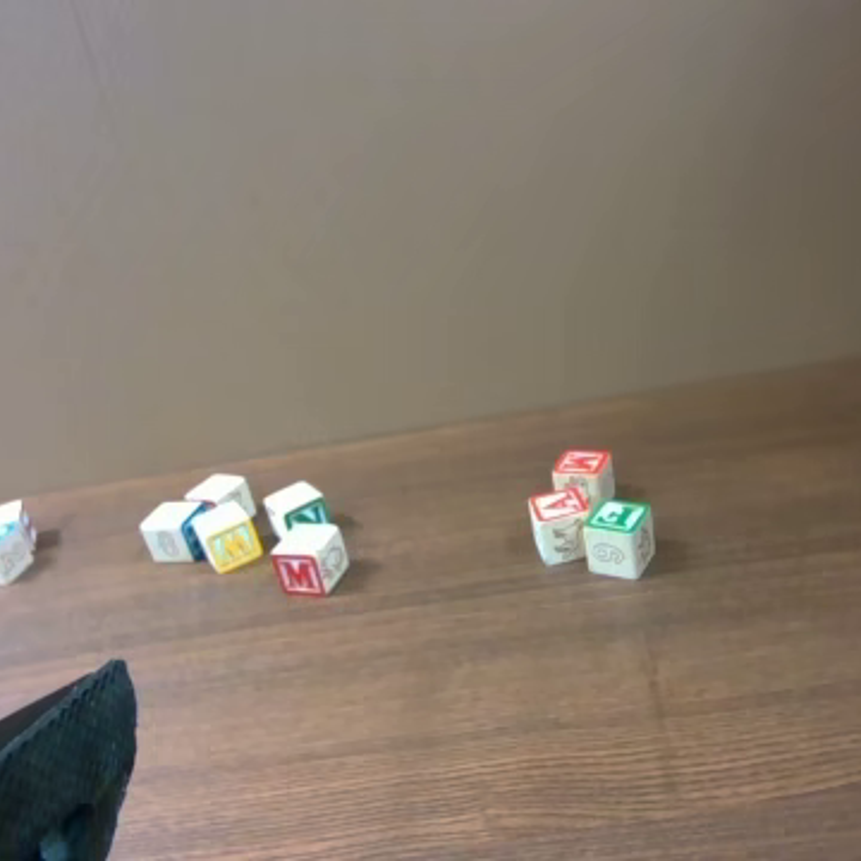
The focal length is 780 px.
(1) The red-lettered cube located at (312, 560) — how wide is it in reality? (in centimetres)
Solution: around 4.2 centimeters
